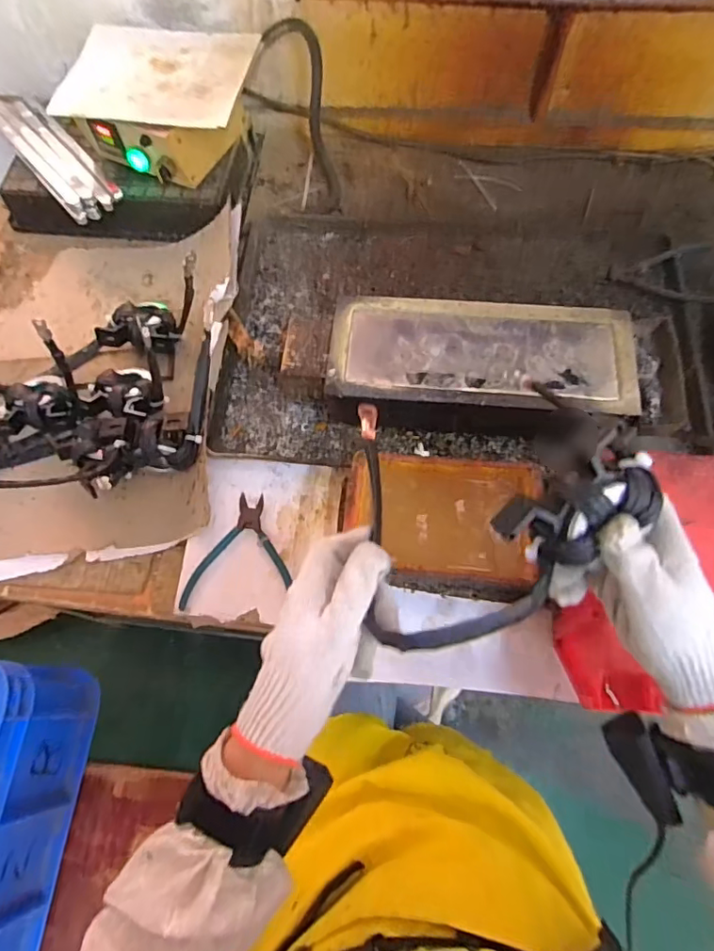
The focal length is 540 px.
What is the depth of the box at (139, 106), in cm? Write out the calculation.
Endpoints: (46, 110), (245, 110)
Real span: about 28.5 cm
Span in the image = 245 - 46 = 199 px
Depth = focal length * real span / span in the image = 540 * 28.5 / 199 = 77.3 cm
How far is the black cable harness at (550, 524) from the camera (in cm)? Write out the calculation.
Endpoints: (372, 516), (657, 516)
Real span: about 20.8 cm
Span in the image = 657 - 372 = 285 px
Depth = focal length * real span / span in the image = 540 * 20.8 / 285 = 39.4 cm
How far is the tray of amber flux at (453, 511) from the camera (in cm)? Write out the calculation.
Endpoints: (348, 477), (538, 493)
Real span: about 20.6 cm
Span in the image = sqrt((538 - 348)^2 + (493 - 477)^2) = 191 px
Depth = focal length * real span / span in the image = 540 * 20.6 / 191 = 58.2 cm
